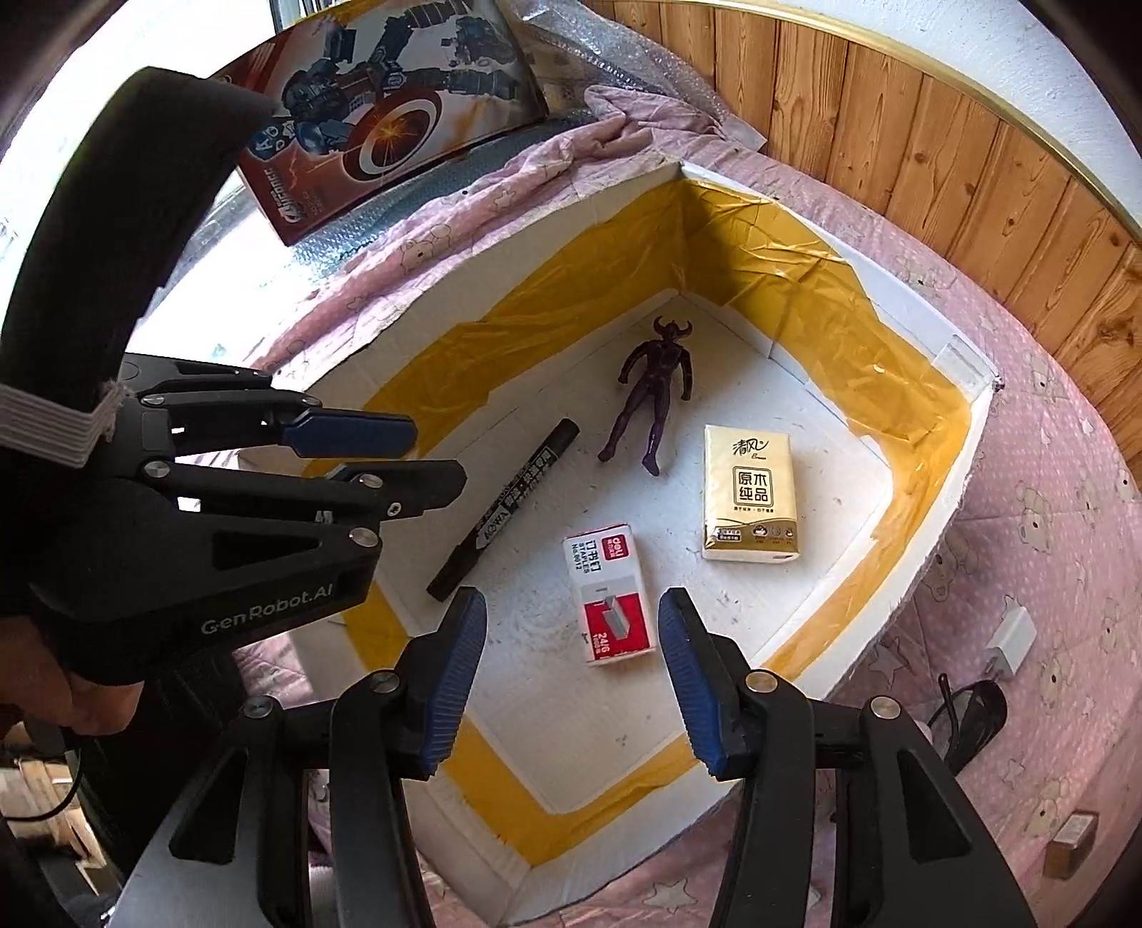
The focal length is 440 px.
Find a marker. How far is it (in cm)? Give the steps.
Pixel: (462, 559)
Edges: (433, 596), (572, 421)
Apparent size = √((572 - 433)² + (596 - 421)²) = 223 px
Real size ≈ 13.4 cm
Distance = focal length × real size / apparent size = 440 × 13.4 / 223 = 26.4 cm
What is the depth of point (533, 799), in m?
0.19
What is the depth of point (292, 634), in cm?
12.5
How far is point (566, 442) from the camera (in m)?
0.27
